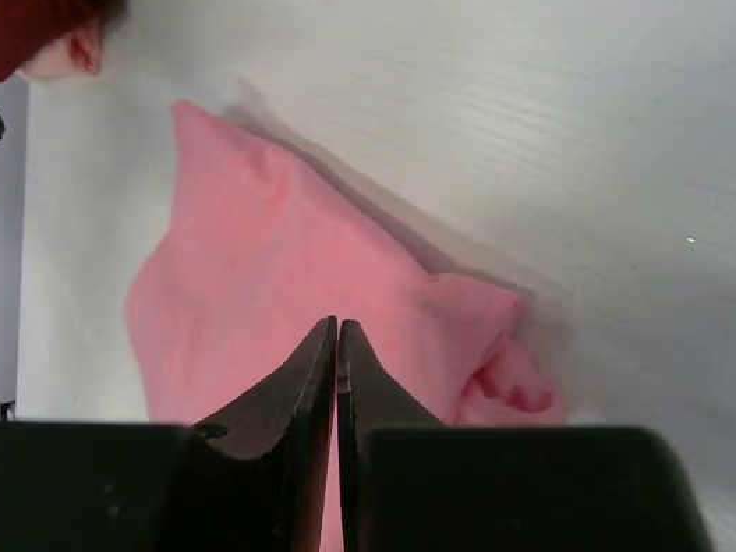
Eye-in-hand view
Query: How far from pixel (711, 476) is pixel (289, 268) in m? Digits only.
Result: 0.157
Query: Pixel (158, 340) from pixel (501, 28), distance in m? Digits only.
Result: 0.230
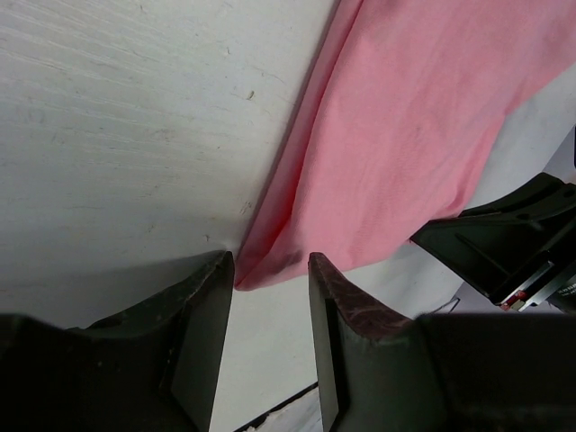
Query: How far from pixel (526, 303) is pixel (412, 29) in m? Digits only.
Result: 0.226
Query: Pixel (266, 268) from pixel (516, 299), distance in m? Digits only.
Result: 0.212
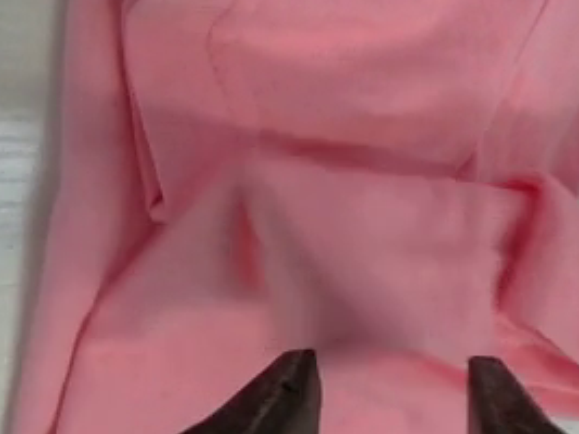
Query: How far from pixel (116, 129) is pixel (536, 85) in m? Digits only.
Result: 0.131
Query: Pixel (528, 87) from pixel (139, 254), distance in m? Digits only.
Result: 0.125
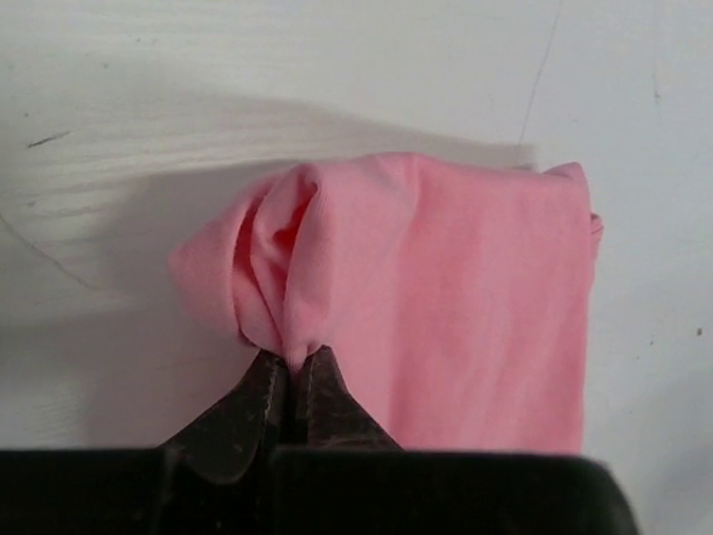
Query: How far from pixel (169, 331) is pixel (244, 243) in m? Digits only.
Result: 0.081
Query: Pixel (126, 286) from pixel (652, 246), distance in m? Digits only.
Result: 0.302
